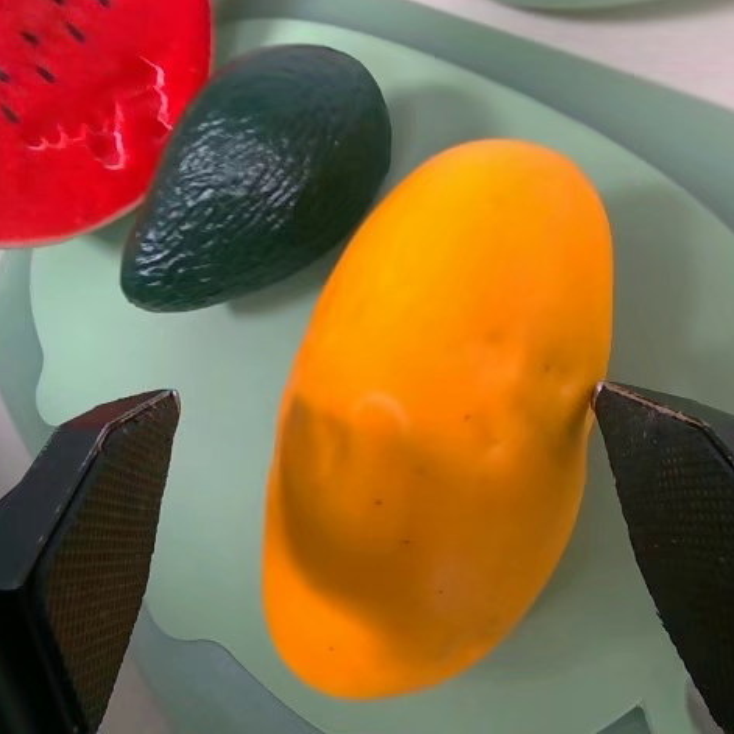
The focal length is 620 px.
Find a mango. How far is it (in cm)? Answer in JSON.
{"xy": [444, 409], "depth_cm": 9.1}
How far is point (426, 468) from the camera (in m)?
0.090
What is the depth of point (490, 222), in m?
0.098
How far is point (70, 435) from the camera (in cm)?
7.5
